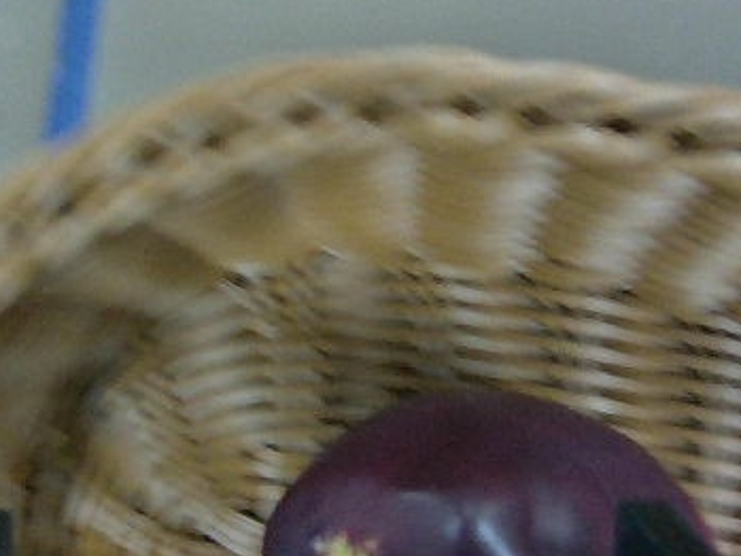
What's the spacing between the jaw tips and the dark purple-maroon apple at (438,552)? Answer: 21 millimeters in a straight line.
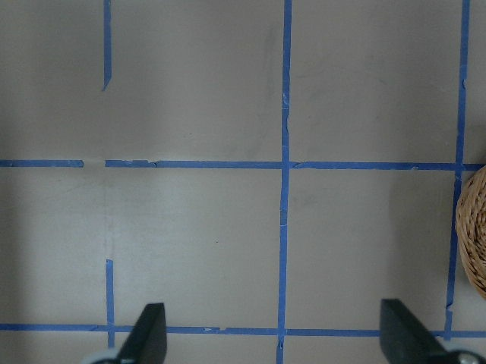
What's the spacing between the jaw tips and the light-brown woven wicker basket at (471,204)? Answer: 359 millimeters in a straight line.
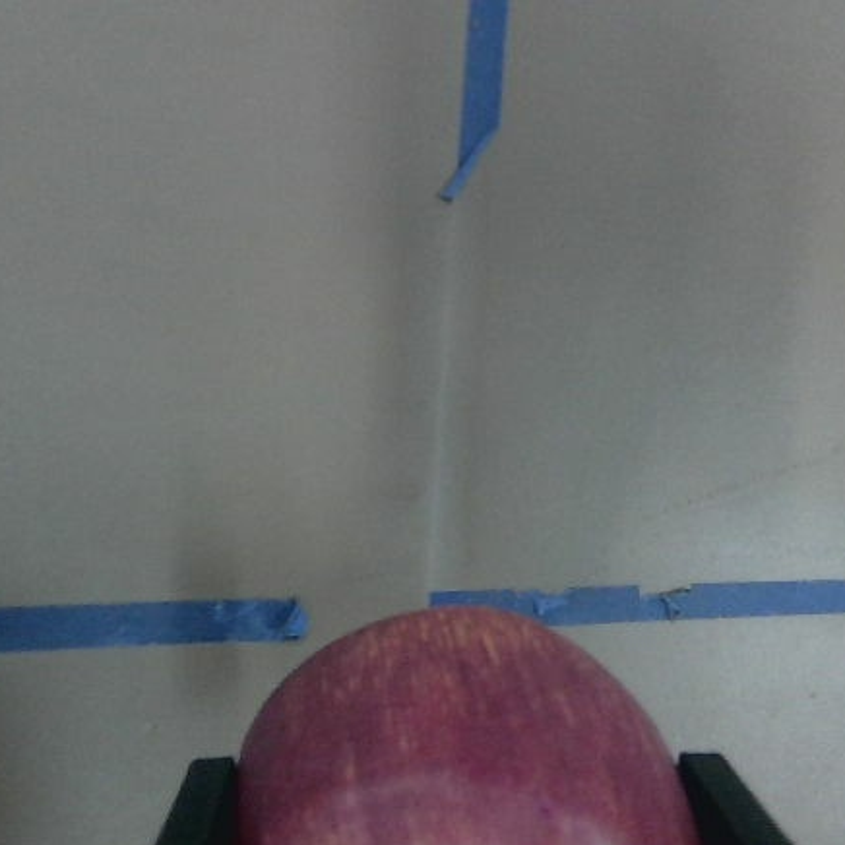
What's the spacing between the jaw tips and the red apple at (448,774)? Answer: 35 millimeters in a straight line.
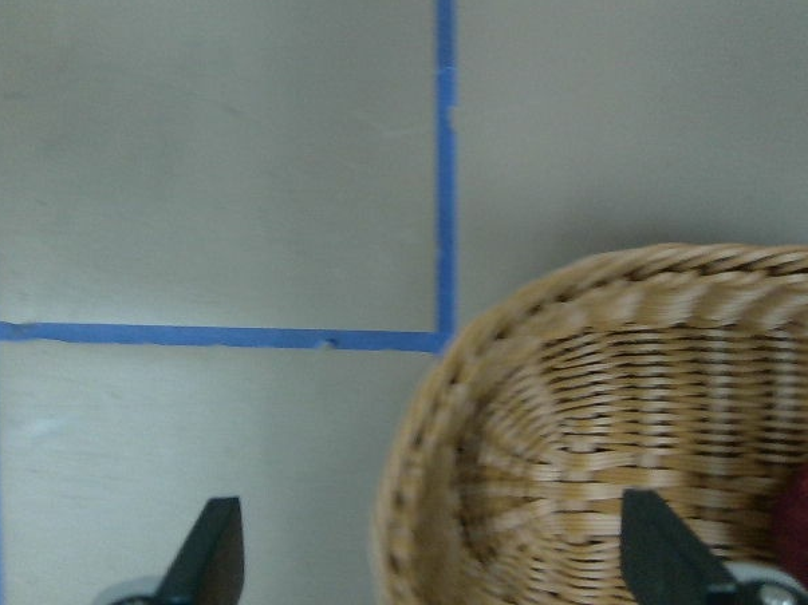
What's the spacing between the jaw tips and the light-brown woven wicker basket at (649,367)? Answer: 178 millimeters in a straight line.
